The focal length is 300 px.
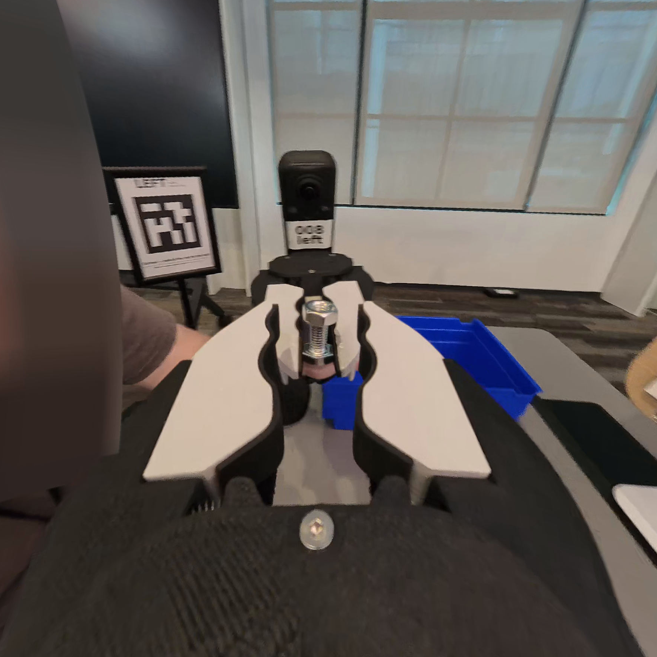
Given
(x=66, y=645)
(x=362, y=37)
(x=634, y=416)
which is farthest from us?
(x=362, y=37)

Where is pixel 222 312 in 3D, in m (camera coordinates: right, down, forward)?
(-0.751, -0.120, 2.091)

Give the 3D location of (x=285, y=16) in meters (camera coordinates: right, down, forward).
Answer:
(-0.327, -2.341, 2.172)

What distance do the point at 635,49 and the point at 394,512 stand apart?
3708mm

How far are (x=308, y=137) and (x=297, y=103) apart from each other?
25.7cm

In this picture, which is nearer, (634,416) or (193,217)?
(634,416)

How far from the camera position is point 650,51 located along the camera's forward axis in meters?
2.188

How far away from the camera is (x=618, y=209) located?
2.626 meters

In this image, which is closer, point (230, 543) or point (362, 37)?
point (230, 543)

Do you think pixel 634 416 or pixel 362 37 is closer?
pixel 634 416

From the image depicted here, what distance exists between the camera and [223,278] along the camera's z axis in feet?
9.329

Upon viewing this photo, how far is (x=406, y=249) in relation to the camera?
113.72 inches

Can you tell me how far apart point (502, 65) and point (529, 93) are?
304 millimetres

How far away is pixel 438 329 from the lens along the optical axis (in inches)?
23.60

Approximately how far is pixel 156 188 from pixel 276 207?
210.8 cm

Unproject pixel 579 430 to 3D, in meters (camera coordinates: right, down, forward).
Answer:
(0.393, 0.158, 0.488)

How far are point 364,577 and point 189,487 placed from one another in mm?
37

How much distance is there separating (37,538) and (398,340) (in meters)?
0.465

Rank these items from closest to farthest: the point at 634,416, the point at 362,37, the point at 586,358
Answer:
the point at 634,416
the point at 586,358
the point at 362,37

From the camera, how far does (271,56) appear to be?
7.494ft

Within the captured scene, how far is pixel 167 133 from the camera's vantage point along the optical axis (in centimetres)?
122.1

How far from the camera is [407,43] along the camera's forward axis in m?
2.227

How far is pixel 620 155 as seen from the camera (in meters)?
2.491
